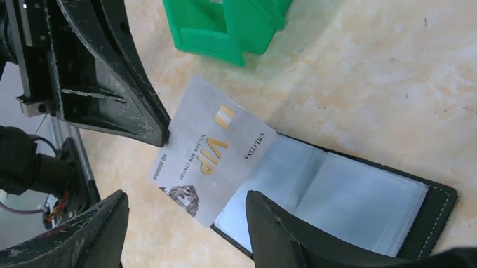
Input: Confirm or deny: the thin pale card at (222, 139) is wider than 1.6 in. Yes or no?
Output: yes
